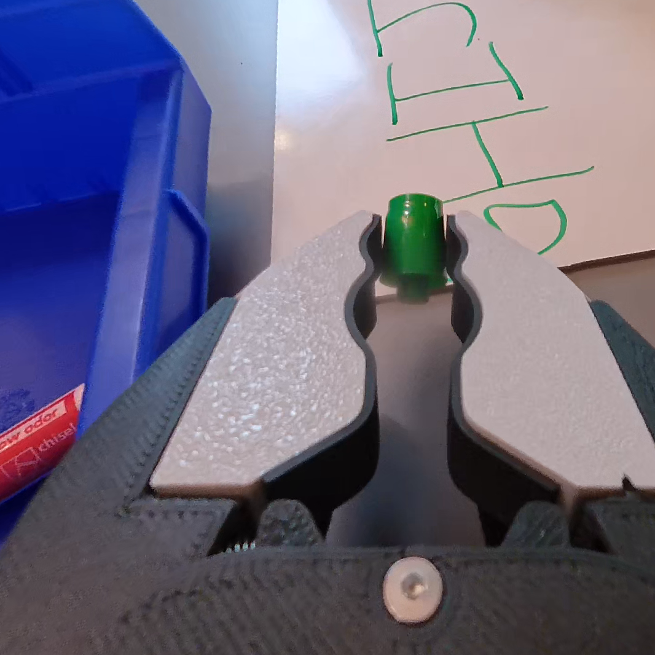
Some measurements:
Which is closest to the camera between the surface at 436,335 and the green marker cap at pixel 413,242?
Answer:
The green marker cap at pixel 413,242.
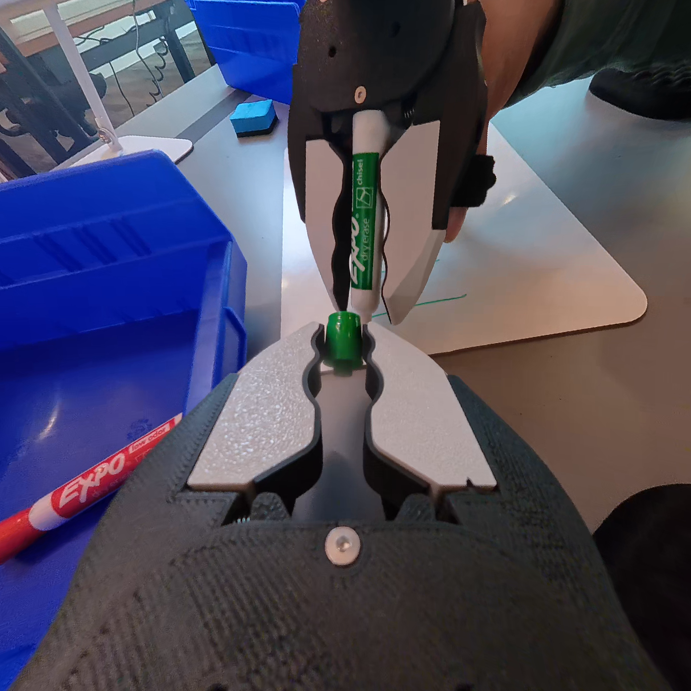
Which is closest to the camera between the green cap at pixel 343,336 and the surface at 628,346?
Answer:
The green cap at pixel 343,336.
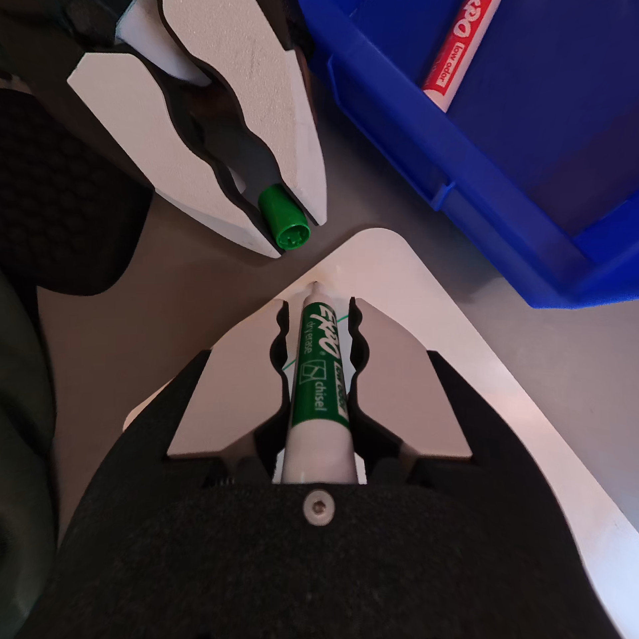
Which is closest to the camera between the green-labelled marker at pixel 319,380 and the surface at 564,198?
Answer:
The green-labelled marker at pixel 319,380.
